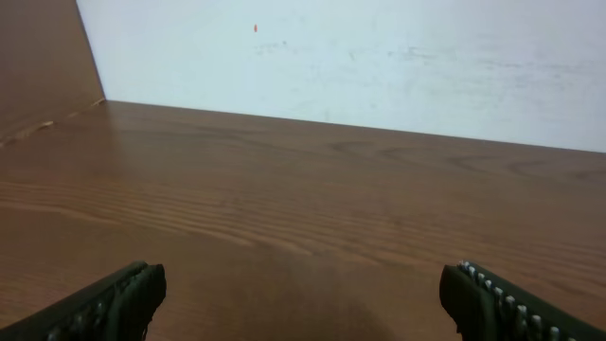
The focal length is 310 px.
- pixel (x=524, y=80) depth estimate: 52 centimeters
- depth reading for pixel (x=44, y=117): 55 centimeters
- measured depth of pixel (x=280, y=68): 58 centimeters
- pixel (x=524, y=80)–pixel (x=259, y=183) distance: 48 centimeters
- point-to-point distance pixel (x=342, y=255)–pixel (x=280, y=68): 39 centimeters
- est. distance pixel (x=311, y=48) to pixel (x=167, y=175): 33 centimeters
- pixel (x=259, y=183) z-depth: 43 centimeters
